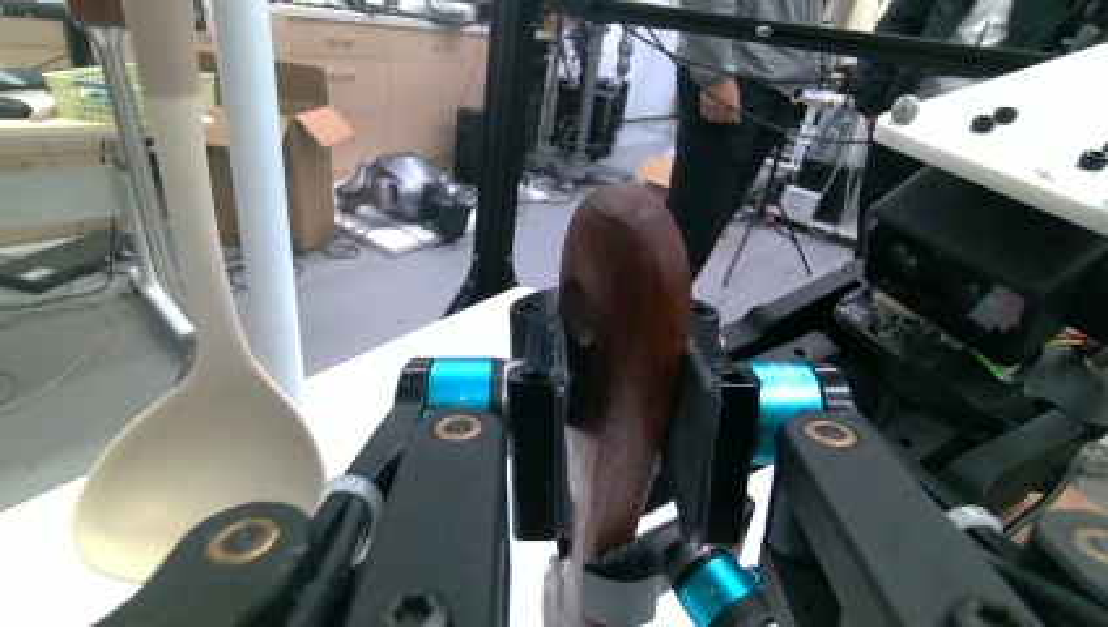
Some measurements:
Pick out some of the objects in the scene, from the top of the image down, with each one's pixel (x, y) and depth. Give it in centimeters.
1. wooden drawer cabinet: [401, 87]; 288.3 cm
2. green plastic basket: [79, 92]; 113.8 cm
3. cardboard box: [309, 129]; 194.4 cm
4. wooden drawer cabinet: [32, 160]; 158.3 cm
5. cardboard box: [657, 171]; 280.4 cm
6. beige ladle: [226, 437]; 22.1 cm

